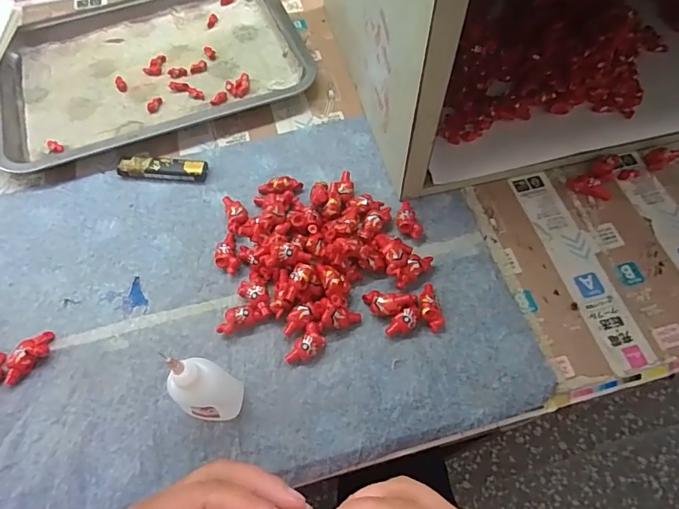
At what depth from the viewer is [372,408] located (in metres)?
0.335

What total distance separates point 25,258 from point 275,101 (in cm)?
26.5

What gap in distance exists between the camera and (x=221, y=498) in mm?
236

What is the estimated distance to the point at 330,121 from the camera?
0.467 m

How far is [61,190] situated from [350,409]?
0.324 m

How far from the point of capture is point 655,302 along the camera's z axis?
373mm

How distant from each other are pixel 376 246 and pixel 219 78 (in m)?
0.263

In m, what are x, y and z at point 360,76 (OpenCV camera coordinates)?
(0.020, -0.175, 0.461)

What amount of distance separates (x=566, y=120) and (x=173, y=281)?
383mm

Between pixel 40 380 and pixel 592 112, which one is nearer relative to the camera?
pixel 40 380

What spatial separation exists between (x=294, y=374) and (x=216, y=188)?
187 millimetres

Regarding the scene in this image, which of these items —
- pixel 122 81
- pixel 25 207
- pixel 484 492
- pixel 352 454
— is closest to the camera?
pixel 352 454

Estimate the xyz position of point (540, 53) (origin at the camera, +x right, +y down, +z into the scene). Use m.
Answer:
(0.199, -0.199, 0.464)

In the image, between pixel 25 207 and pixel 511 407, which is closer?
pixel 511 407

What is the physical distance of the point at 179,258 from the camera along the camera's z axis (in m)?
0.394

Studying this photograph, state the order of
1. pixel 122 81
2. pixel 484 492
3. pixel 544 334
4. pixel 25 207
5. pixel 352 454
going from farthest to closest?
pixel 484 492 → pixel 122 81 → pixel 25 207 → pixel 544 334 → pixel 352 454

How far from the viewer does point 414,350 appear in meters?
0.356

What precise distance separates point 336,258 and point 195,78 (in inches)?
10.49

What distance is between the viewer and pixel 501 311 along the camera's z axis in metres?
0.369

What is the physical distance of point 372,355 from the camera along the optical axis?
1.159ft

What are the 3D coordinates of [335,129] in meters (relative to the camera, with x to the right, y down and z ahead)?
(-0.004, -0.123, 0.461)

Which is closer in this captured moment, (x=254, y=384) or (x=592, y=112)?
(x=254, y=384)

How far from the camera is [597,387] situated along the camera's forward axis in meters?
0.345
